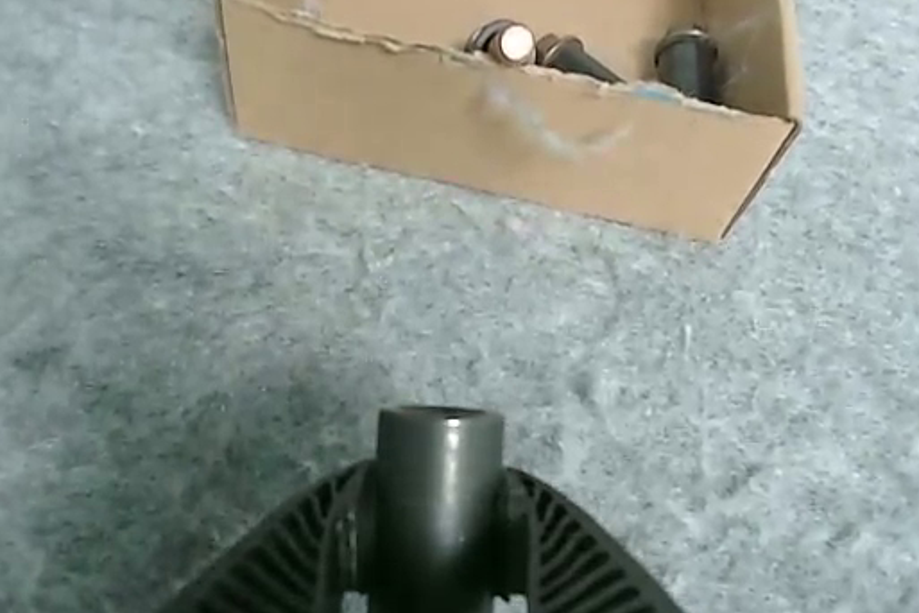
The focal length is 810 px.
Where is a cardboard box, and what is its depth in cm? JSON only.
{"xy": [353, 2], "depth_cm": 27.6}
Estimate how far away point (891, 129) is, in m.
0.291
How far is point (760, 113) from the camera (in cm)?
22.7
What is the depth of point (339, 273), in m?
0.217
